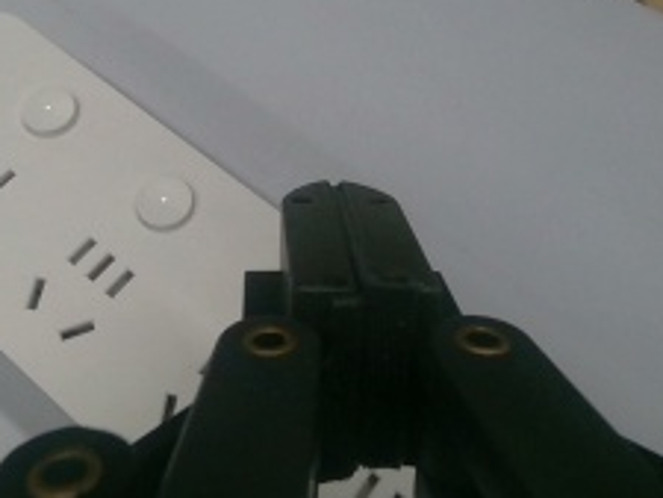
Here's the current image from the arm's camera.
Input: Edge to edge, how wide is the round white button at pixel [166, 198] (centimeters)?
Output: 1.4
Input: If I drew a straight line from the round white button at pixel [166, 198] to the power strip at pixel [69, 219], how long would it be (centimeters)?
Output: 2.4
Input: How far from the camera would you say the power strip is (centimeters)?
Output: 15.7
